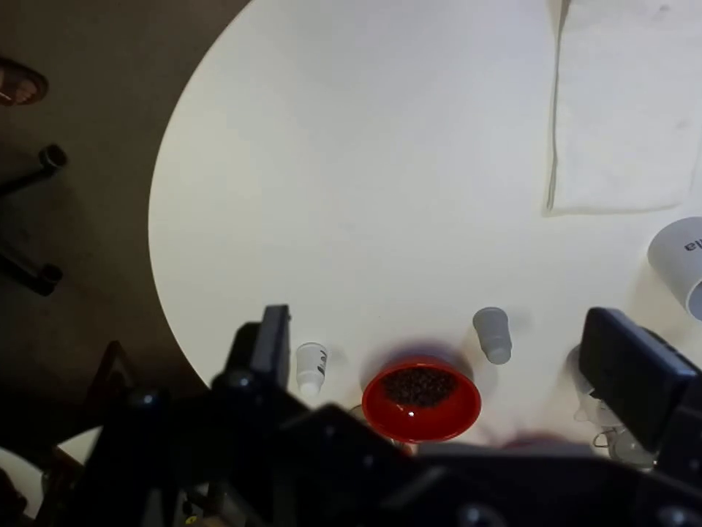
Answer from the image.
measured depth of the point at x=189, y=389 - 2086 millimetres
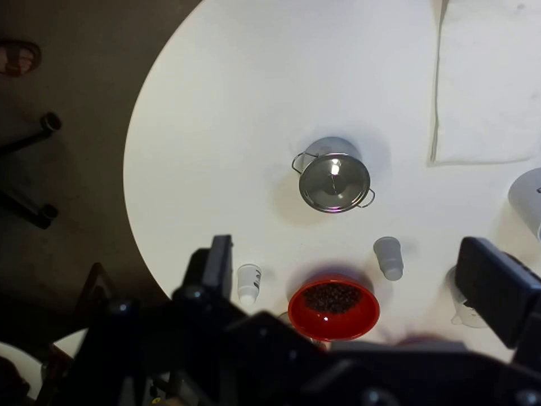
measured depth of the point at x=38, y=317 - 2182 millimetres
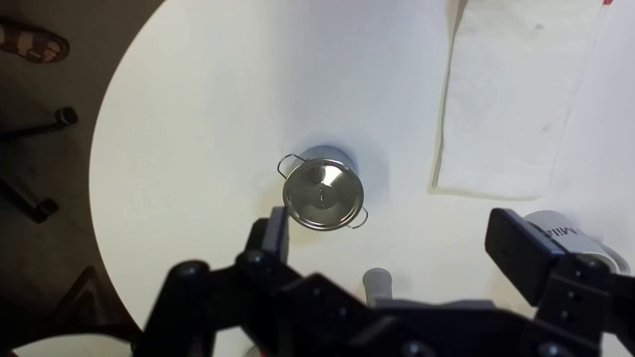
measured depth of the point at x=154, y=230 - 584 millimetres
